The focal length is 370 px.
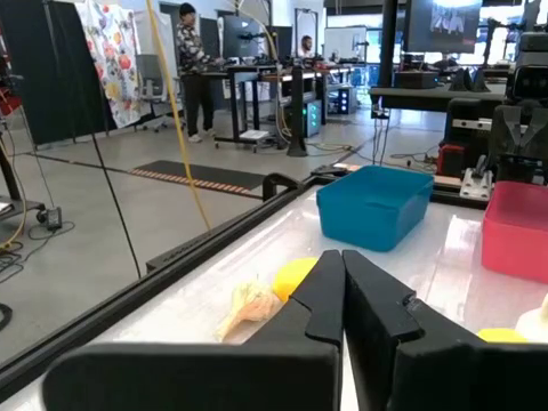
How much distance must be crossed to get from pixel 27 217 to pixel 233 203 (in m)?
1.35

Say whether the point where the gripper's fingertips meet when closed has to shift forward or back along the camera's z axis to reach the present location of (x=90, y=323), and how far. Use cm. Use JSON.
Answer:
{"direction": "forward", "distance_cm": 26.2}

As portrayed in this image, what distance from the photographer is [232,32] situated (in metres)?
3.76

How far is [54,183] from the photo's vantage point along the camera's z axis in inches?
130.57

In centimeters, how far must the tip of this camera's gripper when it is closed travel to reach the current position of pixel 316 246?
41.3

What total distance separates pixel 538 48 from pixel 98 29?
4.69m

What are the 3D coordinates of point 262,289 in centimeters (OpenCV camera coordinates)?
(-1.1, 8.2, 36.5)

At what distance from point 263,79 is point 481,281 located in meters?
3.76

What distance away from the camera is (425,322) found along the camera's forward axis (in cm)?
6.2

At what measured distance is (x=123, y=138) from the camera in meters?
4.93

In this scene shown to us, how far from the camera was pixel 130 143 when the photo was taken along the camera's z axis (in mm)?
4632

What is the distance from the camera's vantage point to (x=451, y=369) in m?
0.04

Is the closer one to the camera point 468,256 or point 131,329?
point 131,329

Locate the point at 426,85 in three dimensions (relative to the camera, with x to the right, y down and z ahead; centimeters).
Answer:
(51.2, -40.4, 120.1)

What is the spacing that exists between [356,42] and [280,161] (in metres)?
1.90

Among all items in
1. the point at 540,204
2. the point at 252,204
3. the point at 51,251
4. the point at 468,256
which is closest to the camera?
the point at 468,256

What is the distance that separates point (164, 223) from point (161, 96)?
289.9 centimetres

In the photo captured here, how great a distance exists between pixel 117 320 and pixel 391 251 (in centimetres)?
34.0

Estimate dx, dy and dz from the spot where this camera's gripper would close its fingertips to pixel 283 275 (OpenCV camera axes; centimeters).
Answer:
(-0.9, 5.2, 27.5)

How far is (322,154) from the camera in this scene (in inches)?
150.63

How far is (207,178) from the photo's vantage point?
3328 millimetres

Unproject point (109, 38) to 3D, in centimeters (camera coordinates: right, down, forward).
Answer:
(-181.6, -185.4, 427.8)

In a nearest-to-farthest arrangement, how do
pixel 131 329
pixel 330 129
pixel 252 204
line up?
pixel 131 329, pixel 252 204, pixel 330 129

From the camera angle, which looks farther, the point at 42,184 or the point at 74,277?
the point at 42,184

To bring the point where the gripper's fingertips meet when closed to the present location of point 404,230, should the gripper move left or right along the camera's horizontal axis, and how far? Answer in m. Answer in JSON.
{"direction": "right", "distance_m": 0.165}

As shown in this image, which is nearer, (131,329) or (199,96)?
(131,329)

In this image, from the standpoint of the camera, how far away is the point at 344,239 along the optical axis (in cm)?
52.0
